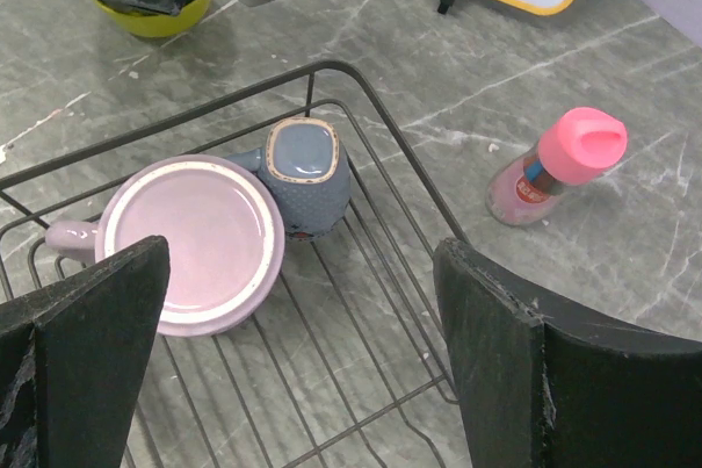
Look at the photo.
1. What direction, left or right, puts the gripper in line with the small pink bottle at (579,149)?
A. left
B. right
B
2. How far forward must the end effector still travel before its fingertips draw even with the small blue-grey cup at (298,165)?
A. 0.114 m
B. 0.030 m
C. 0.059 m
A
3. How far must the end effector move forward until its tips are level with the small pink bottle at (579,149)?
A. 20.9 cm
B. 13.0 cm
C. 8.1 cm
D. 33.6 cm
B
